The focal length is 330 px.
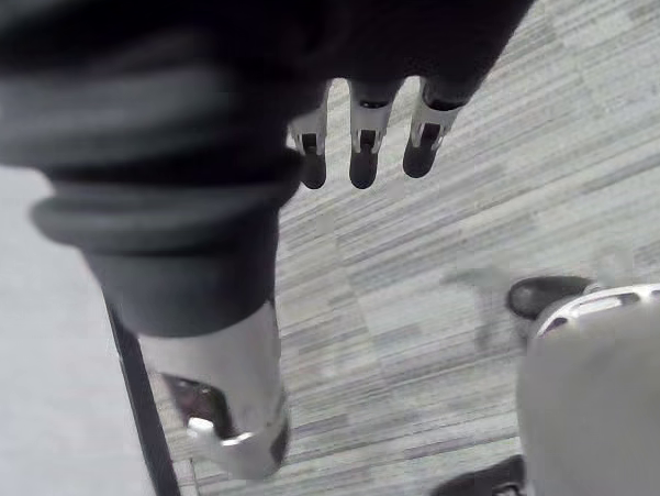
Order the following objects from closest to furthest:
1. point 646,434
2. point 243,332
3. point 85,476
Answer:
point 243,332 < point 646,434 < point 85,476

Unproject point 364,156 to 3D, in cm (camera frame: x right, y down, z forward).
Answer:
(1.7, -4.5, 16.5)

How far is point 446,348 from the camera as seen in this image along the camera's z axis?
0.574 meters

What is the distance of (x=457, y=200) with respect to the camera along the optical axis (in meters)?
0.593

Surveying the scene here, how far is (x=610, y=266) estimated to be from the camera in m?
0.508

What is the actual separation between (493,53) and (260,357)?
0.081m

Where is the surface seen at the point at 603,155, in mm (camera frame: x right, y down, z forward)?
(429, -145, 530)

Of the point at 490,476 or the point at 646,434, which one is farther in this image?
the point at 490,476

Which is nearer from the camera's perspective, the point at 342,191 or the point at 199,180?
the point at 199,180

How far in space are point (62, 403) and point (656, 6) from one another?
1.273 metres

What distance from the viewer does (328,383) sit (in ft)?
2.109

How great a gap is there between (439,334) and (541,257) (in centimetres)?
20.6

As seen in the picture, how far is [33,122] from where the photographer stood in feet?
0.135

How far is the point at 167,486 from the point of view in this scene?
73.6 cm

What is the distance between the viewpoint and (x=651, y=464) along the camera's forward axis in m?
0.134

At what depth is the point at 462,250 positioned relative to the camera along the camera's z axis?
22.88 inches

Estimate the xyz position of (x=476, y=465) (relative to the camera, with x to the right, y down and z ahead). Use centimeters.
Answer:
(24.3, 36.3, 53.7)

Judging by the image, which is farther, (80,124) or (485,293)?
(485,293)

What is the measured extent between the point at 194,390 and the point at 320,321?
60.9 centimetres

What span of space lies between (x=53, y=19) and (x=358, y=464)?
0.721 m

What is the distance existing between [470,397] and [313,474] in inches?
13.52

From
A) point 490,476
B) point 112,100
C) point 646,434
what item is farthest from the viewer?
point 490,476

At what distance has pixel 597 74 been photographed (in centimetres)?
54.5
